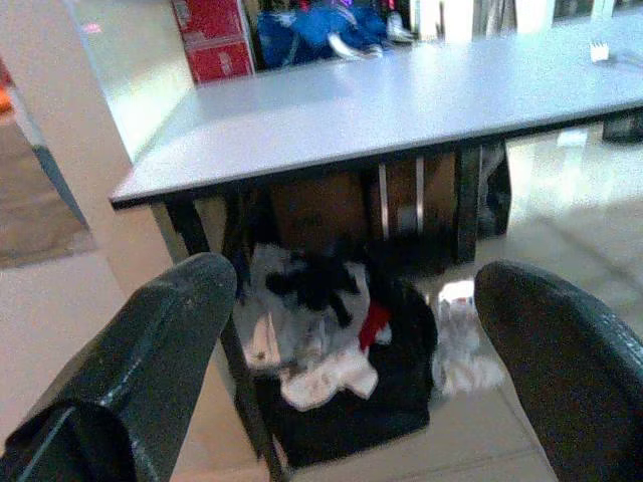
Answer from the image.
Along the optical axis, the point at (284, 465) is offset behind the point at (441, 145) by 17 inches.
The distance between the lens and the point at (171, 101) is 31 inches.
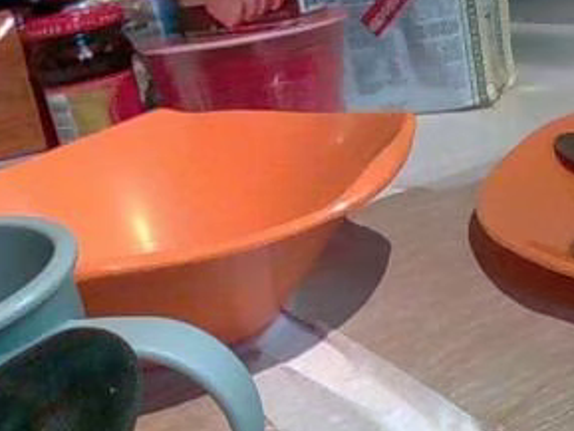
Along the optical axis, the point at (287, 50) is offset behind the point at (364, 271) by 5 inches.
The distance between the lens and the point at (22, 225) is 7 inches.
